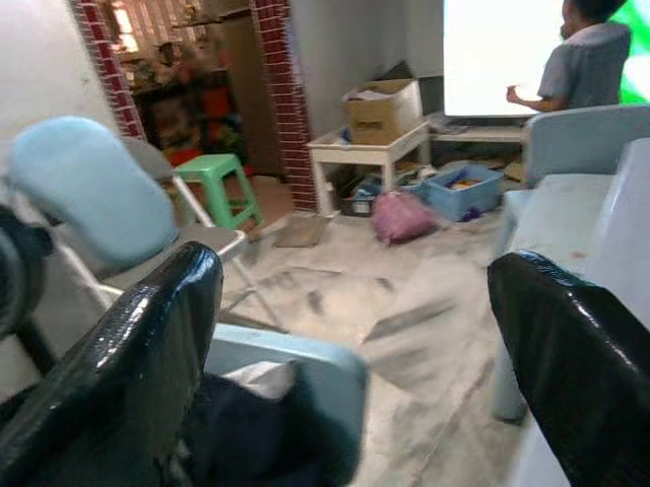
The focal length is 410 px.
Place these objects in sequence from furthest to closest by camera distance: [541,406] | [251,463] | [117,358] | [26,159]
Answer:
[26,159] > [251,463] > [541,406] > [117,358]

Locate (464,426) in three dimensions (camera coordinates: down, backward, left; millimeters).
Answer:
(487, -1069, -362)

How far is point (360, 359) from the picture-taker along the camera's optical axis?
0.429 m

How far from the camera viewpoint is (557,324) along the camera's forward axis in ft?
0.246

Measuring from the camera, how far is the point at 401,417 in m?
1.113

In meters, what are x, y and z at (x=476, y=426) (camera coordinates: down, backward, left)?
(0.485, -1.064, -0.392)

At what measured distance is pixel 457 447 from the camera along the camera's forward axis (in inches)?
40.25

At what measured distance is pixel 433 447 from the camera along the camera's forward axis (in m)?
1.030

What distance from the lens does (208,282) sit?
88mm

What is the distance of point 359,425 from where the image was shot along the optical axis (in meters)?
0.434

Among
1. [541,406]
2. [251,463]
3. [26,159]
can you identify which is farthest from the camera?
[26,159]

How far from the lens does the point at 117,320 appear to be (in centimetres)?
6.6

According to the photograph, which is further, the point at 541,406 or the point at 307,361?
the point at 307,361

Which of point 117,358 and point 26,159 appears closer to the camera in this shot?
point 117,358

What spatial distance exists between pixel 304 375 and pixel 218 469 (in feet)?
0.396

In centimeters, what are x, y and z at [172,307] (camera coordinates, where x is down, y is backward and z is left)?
(1.2, -7.0, 2.6)

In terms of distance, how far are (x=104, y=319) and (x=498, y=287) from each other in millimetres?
86

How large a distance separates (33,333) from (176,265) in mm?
924

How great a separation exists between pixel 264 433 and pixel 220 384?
2.83 inches

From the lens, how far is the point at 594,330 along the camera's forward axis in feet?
0.222

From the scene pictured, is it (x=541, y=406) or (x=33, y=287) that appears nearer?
(x=541, y=406)

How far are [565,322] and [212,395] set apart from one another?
1.300 feet

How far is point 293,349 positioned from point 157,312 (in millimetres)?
382
